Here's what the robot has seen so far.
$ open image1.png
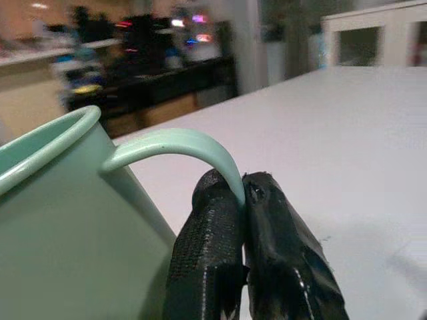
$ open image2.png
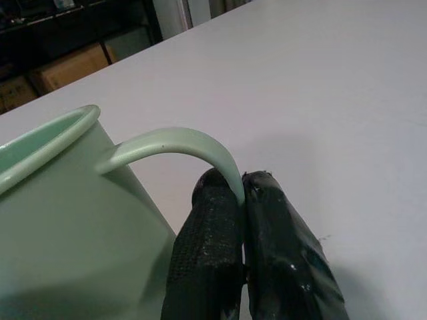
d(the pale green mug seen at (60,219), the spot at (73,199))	6 millimetres
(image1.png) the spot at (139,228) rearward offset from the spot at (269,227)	29 millimetres
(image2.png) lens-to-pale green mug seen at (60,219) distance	72 millimetres
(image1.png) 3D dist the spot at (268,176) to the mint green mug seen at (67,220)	58 millimetres
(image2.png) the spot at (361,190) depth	183 millimetres
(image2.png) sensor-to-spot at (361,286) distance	139 millimetres
